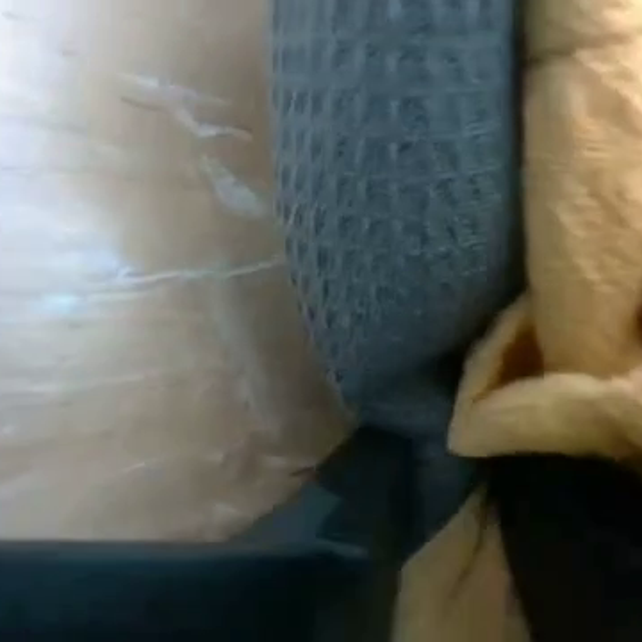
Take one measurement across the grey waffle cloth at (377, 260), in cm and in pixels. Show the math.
Real span ≈ 3.3 cm
Edges: (289, 262), (519, 257)
Span in the image = √((519 − 289)² + (262 − 257)²) = 230 px
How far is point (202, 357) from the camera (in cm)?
8.7
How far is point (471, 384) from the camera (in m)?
0.086
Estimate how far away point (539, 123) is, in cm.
7.6
